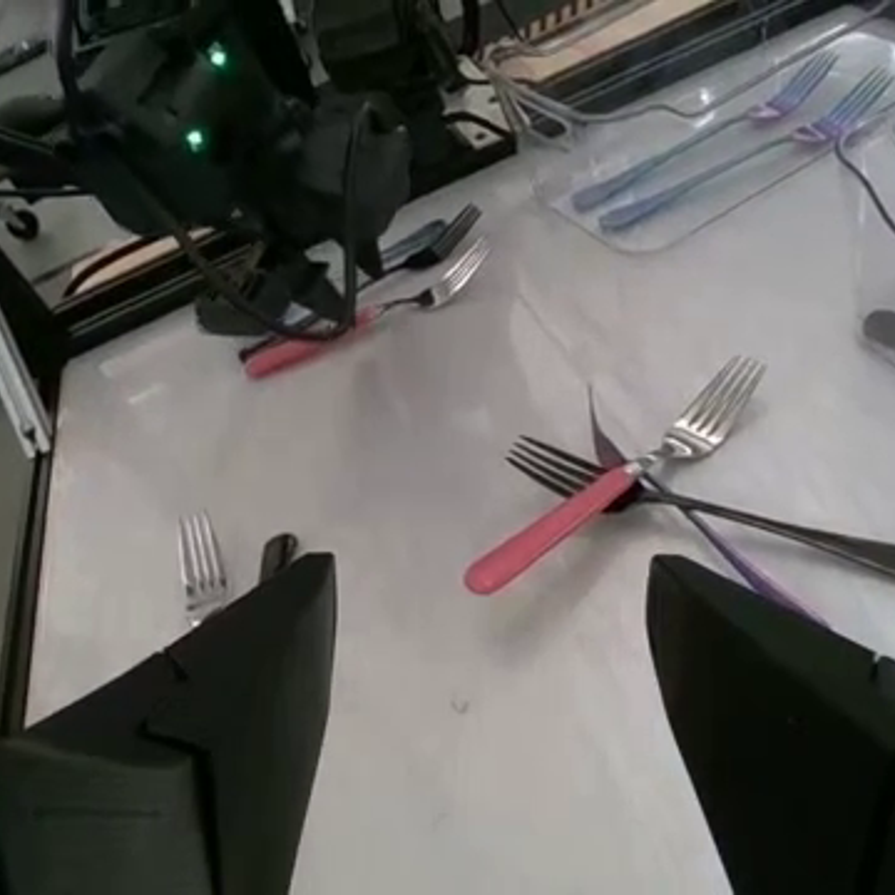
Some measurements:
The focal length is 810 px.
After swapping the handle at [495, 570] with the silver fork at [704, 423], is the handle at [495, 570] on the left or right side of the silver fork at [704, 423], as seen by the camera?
right
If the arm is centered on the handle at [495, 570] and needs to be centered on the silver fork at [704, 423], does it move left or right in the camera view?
right
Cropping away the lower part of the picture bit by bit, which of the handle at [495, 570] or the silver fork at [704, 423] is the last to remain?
the silver fork
